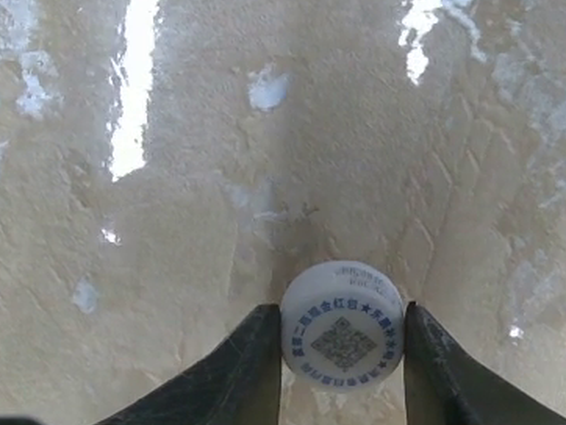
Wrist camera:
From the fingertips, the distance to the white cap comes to 1.1 cm.
